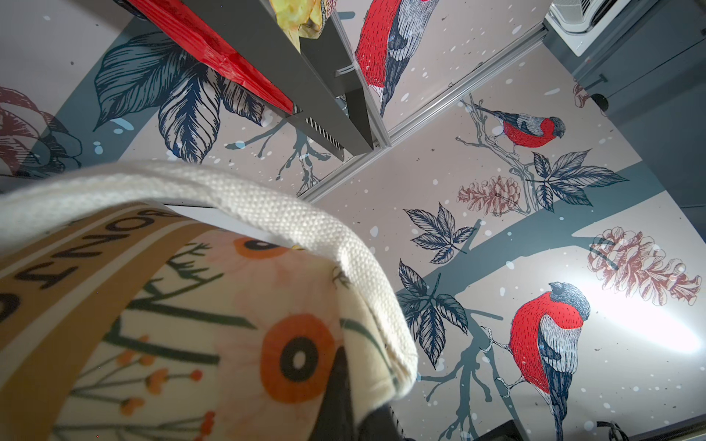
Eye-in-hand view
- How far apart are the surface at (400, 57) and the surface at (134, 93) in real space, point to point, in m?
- around 0.488 meters
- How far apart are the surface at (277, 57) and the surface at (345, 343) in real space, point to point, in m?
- around 0.187 meters
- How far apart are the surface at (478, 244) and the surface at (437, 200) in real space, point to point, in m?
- around 0.176 meters
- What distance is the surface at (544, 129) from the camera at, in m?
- around 0.721 meters
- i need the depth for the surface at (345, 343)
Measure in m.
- around 0.086 meters
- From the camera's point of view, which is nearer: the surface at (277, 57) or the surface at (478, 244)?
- the surface at (277, 57)
